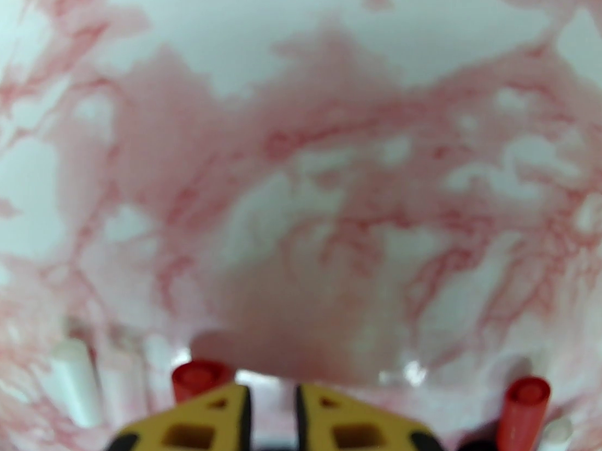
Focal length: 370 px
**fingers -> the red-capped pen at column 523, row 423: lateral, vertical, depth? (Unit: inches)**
3.1 inches right, 0.4 inches down, 0.6 inches back.

